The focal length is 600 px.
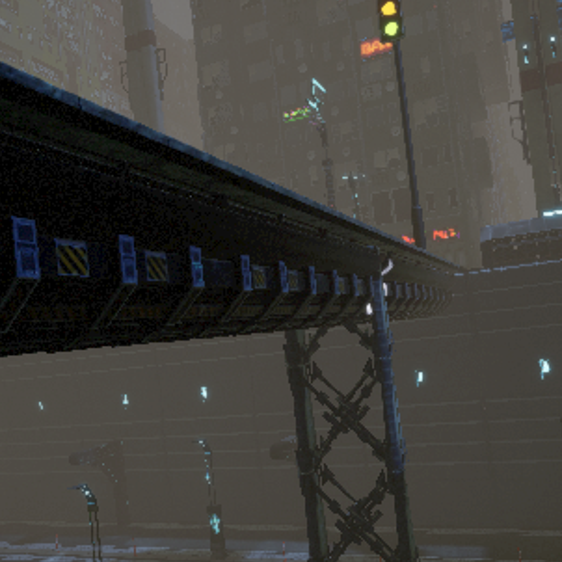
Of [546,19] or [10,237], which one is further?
[546,19]

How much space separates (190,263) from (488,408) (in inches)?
897

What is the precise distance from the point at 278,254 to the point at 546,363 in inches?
787

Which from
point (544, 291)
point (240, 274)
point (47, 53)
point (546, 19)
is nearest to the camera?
point (240, 274)

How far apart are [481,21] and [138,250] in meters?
51.5

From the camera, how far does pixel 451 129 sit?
38.9 meters

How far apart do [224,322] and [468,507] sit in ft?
73.2

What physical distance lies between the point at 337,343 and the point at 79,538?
18.3 m

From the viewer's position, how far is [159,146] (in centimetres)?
657

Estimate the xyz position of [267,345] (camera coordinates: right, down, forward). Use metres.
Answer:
(-0.64, 3.51, 31.67)

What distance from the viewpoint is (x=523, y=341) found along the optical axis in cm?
2621

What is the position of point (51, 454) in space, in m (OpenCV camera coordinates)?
(-14.29, 11.03, 37.76)

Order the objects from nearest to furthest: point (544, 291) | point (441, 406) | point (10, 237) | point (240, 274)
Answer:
point (10, 237), point (240, 274), point (544, 291), point (441, 406)

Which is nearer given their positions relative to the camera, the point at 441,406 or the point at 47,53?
the point at 441,406

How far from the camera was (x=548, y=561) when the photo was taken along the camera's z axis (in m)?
22.3

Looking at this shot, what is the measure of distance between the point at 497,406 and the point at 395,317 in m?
10.1

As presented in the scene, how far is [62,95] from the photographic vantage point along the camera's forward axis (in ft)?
16.6

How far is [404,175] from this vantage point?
127 feet

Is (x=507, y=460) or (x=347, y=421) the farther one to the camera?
(x=507, y=460)

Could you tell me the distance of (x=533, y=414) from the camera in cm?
2590

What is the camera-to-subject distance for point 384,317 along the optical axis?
15983 mm

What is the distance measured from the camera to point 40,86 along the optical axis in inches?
190

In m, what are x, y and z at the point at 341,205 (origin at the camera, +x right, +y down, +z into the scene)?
(4.43, -5.21, 42.27)
